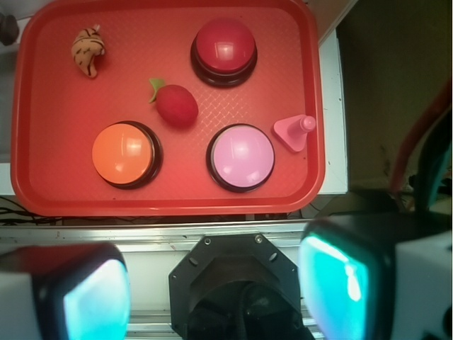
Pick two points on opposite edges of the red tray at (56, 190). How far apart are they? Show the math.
True span ≈ 40.9 cm
Edge pixels: (13, 108), (322, 108)
Apparent span = 322 − 13 = 309 px
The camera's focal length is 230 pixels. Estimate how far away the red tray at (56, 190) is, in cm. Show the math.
Distance = focal length × true span ÷ apparent span = 230 × 40.9 ÷ 309 = 30.4 cm
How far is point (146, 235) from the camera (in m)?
0.295
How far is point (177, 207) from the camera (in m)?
0.289
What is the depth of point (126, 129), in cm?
26.9
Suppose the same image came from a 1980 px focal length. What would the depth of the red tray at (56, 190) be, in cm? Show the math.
Distance = focal length × true span ÷ apparent span = 1980 × 40.9 ÷ 309 = 262.1 cm
